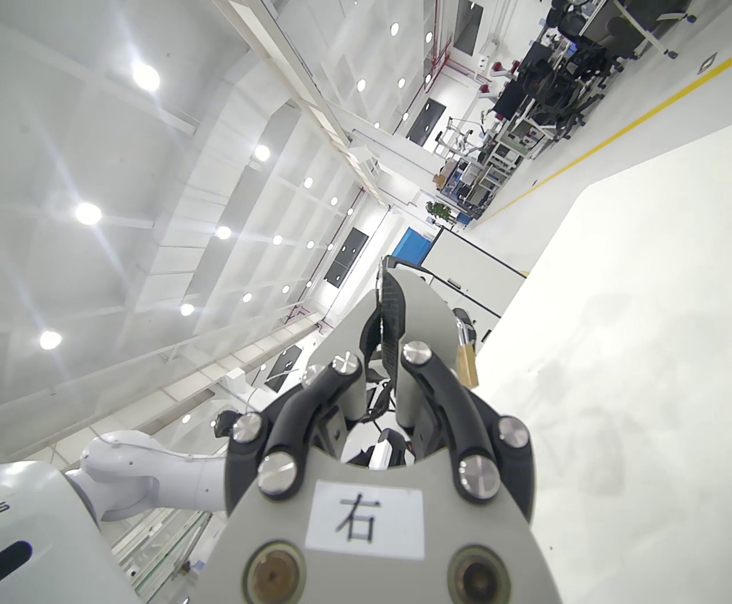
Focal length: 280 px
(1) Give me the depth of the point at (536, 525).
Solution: Looks like 0.234 m.
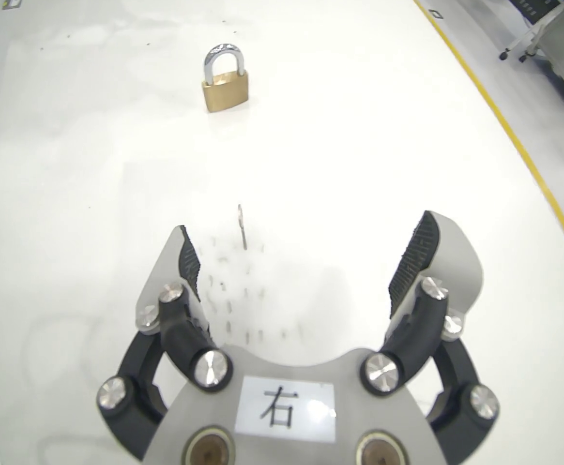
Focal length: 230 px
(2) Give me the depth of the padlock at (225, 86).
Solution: Looks like 0.204 m.
